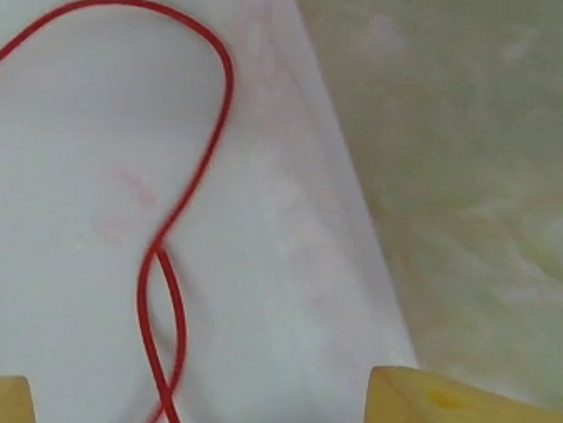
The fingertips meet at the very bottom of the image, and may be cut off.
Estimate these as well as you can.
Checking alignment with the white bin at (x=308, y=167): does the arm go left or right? right
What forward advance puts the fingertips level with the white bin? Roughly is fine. 93 millimetres
